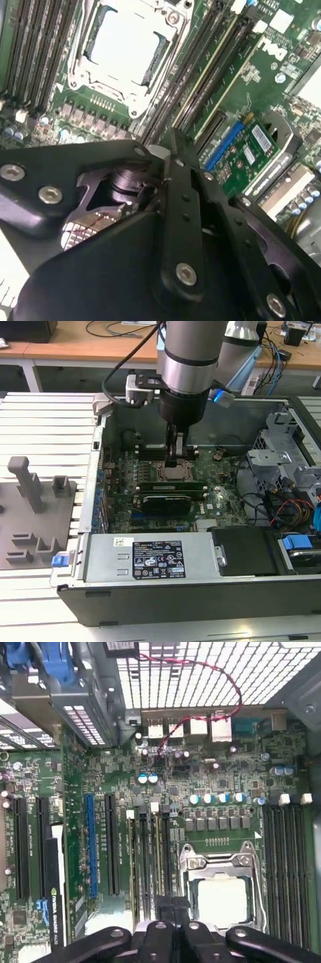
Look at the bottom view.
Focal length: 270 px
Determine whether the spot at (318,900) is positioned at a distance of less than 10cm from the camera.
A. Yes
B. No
B. No
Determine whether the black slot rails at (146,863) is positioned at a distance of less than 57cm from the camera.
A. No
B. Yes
B. Yes
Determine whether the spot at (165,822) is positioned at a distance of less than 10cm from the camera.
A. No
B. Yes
A. No
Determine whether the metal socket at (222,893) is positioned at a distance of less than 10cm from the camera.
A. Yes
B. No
B. No
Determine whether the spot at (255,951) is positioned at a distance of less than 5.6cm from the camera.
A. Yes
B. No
B. No
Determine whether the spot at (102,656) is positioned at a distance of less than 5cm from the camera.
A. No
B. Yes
A. No
